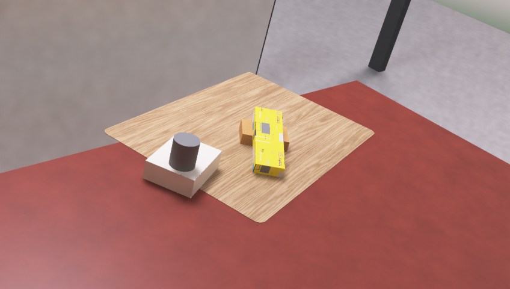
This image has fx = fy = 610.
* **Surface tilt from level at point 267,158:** 13°
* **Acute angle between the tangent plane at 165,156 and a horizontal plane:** 0°
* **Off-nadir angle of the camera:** 61°
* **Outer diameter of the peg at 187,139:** 1.8 inches
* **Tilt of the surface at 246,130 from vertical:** 90°
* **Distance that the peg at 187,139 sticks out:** 2.0 inches
